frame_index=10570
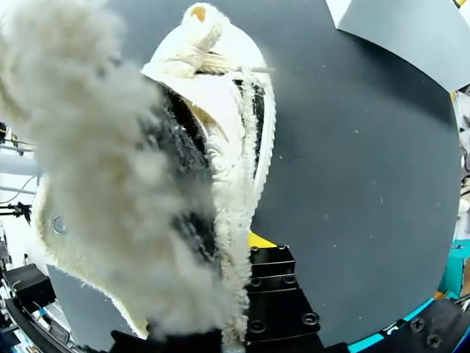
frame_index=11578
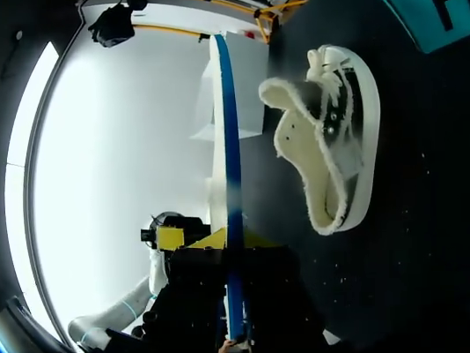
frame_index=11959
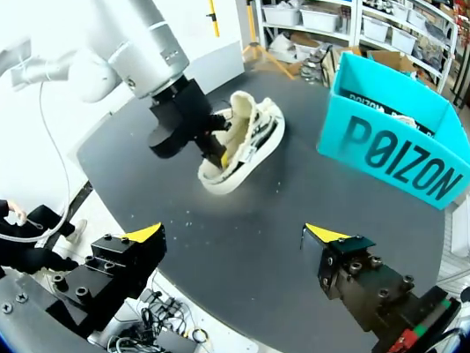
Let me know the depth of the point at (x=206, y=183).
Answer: 13.3 inches
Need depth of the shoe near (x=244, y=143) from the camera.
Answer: 12.6 inches
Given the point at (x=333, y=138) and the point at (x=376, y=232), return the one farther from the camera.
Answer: the point at (x=333, y=138)
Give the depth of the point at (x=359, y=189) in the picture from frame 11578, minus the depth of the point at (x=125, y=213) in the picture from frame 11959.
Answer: -7.9 inches
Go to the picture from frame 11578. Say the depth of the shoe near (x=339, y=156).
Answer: 6.4 inches
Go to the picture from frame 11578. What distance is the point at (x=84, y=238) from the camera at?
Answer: 47.5 inches
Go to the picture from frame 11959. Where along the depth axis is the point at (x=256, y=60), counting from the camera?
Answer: 83.3 inches
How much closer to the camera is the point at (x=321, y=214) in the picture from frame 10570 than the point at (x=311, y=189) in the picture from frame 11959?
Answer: 8.0 inches
